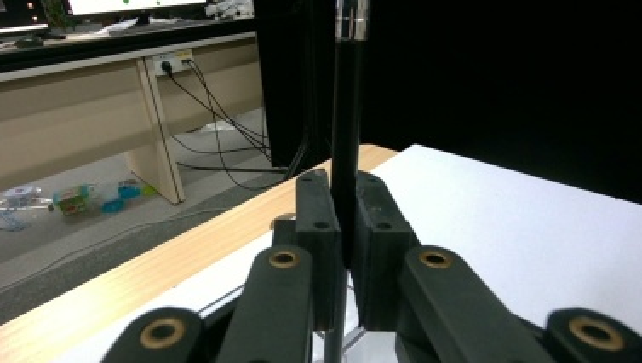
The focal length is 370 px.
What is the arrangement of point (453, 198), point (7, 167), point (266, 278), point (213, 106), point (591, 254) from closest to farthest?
point (266, 278) < point (591, 254) < point (453, 198) < point (7, 167) < point (213, 106)

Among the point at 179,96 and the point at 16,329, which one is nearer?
the point at 16,329

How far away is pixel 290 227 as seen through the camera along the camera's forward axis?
86 mm

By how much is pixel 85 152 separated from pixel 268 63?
27.95 inches

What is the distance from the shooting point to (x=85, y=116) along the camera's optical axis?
115.6cm

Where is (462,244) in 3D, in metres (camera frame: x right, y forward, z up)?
(0.128, 0.343, -0.057)

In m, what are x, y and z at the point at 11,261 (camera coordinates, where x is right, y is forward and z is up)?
(-1.188, 1.353, -0.307)

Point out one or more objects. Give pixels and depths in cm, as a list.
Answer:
- pen (346, 116): 8.5 cm

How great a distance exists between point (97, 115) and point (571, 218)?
1301 mm

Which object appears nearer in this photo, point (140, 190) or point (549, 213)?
point (549, 213)

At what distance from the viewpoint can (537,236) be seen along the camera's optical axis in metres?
0.331

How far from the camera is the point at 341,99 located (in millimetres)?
85

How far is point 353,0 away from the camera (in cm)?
7.9

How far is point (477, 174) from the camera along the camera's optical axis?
438 mm

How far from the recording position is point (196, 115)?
143.2 centimetres

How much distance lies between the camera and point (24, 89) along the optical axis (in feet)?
3.420

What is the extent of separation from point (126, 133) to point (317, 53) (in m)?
0.719

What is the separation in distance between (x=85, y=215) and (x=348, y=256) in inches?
73.92
